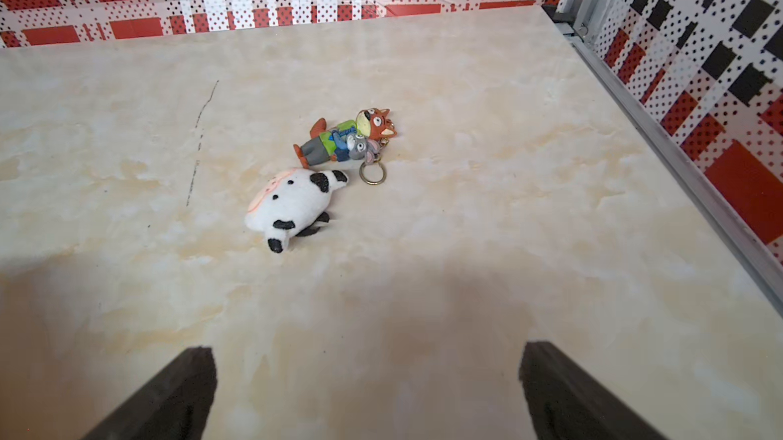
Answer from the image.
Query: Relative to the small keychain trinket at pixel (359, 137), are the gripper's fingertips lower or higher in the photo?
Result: In the photo, the gripper's fingertips appear lower than the small keychain trinket at pixel (359, 137).
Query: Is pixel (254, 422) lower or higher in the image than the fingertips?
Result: In the image, pixel (254, 422) appears lower than the fingertips.
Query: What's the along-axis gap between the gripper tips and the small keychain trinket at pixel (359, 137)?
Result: Around 18.0 cm to go.
